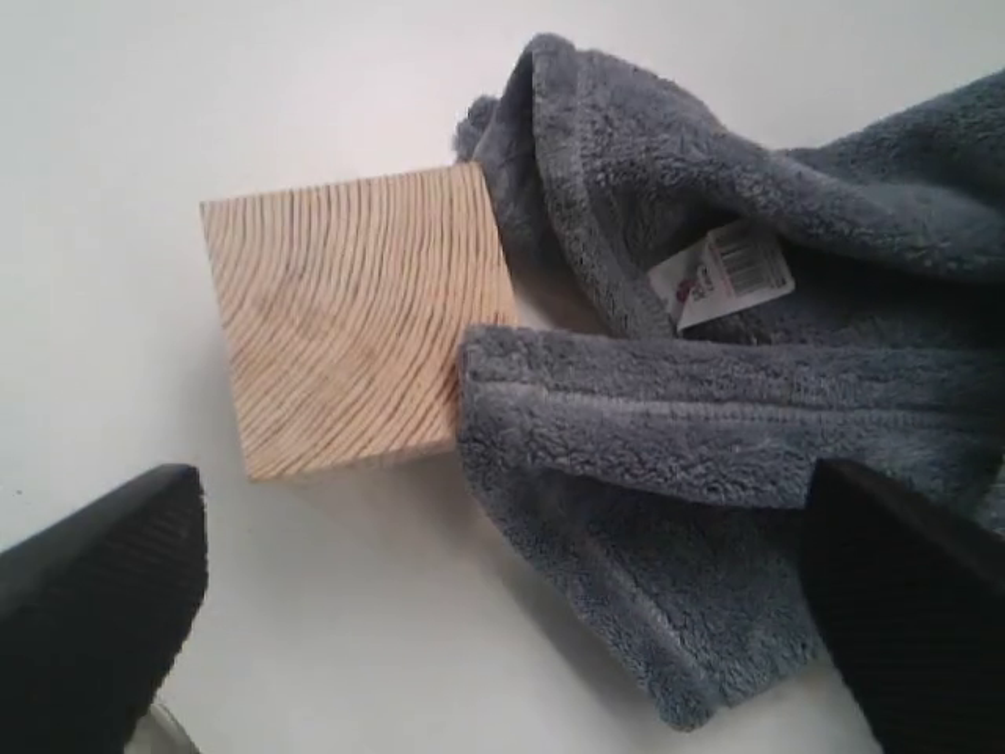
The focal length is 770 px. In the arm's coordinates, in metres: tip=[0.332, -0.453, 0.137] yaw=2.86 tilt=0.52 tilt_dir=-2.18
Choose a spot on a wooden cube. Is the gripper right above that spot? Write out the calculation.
Wooden cube: pixel (354, 314)
Going straight down, the gripper lands at: (422, 487)
Error right in the picture ≈ -0.025 m
Error up in the picture ≈ 0.050 m
Picture right, in the arm's axes = (cos(yaw), sin(yaw)) = (cos(2.86), sin(2.86)) = (-0.961, 0.278)
Picture up, in the arm's axes = (-sin(yaw), cos(yaw)) = (-0.278, -0.961)
Move = error right × picture right + error up × picture up = -0.025 × (-0.961, 0.278) + 0.050 × (-0.278, -0.961) = (0.010, -0.055) m
New position = tip + move = (0.332, -0.453) + (0.010, -0.055) = (0.342, -0.508) m
Length of the move = √(0.010² + (-0.055)²) = 0.056 m
Lined up (within 0.02 m)? 0.056 ≥ 0.02, so no
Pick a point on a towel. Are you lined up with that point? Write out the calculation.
Towel: pixel (738, 424)
Going straight down, the gripper lands at: (422, 487)
Error right in the picture ≈ 0.086 m
Error up in the picture ≈ 0.021 m
Picture right, in the arm's axes = (cos(yaw), sin(yaw)) = (cos(2.86), sin(2.86)) = (-0.961, 0.278)
Picture up, in the arm's axes = (-sin(yaw), cos(yaw)) = (-0.278, -0.961)
Move = error right × picture right + error up × picture up = 0.086 × (-0.961, 0.278) + 0.021 × (-0.278, -0.961) = (-0.088, 0.004) m
New position = tip + move = (0.332, -0.453) + (-0.088, 0.004) = (0.244, -0.449) m
Length of the move = √((-0.088)² + 0.004²) = 0.088 m
Lined up (within 0.02 m)? 0.088 ≥ 0.02, so no
